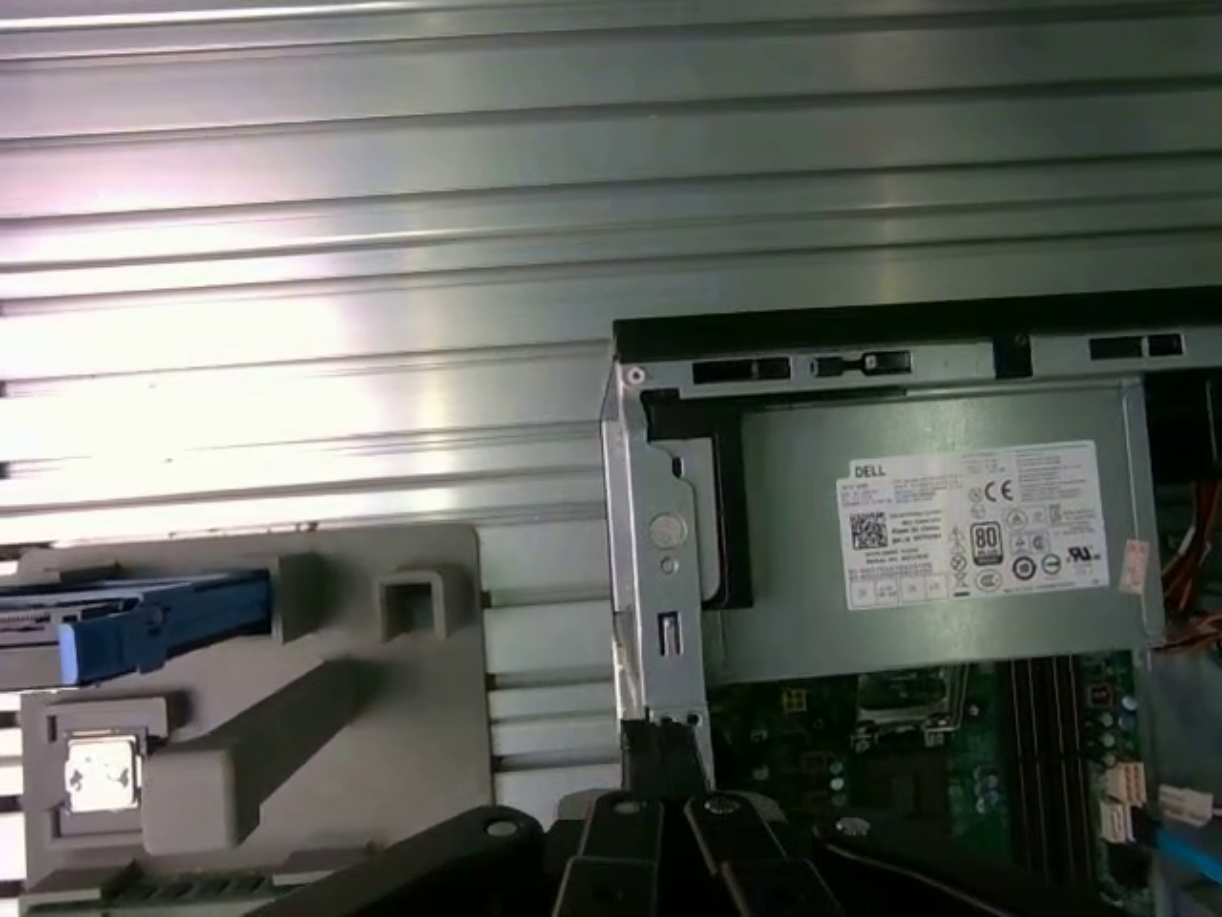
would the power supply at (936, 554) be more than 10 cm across no
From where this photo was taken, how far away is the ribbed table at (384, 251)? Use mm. 372 mm
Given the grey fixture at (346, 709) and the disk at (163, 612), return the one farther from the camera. the grey fixture
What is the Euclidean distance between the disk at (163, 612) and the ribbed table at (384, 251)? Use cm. 20.5 cm
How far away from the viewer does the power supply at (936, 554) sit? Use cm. 21.4 cm
